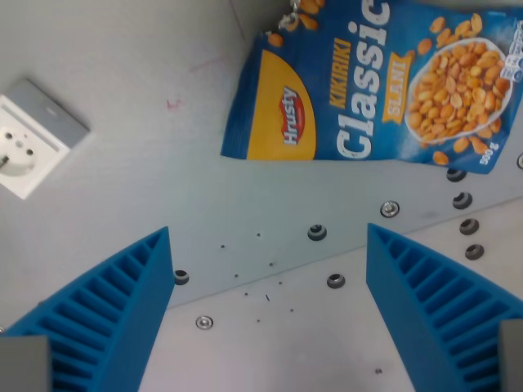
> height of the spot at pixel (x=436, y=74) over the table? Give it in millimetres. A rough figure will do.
It's 32mm up.
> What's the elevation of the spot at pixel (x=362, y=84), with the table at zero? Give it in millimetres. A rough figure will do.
It's 31mm up.
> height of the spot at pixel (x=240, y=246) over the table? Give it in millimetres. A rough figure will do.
It's 0mm up.
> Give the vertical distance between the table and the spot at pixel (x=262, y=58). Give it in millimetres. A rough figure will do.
Its height is 28mm.
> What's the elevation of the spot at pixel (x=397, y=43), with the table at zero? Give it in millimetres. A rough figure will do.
It's 36mm up.
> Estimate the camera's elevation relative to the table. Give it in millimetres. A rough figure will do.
It's 403mm up.
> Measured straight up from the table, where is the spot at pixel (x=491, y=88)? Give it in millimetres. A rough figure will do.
Its height is 20mm.
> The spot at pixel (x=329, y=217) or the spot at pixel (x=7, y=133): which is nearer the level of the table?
It's the spot at pixel (x=329, y=217).
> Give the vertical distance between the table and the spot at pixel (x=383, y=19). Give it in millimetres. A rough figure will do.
Its height is 37mm.
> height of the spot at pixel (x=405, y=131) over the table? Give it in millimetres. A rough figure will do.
It's 27mm up.
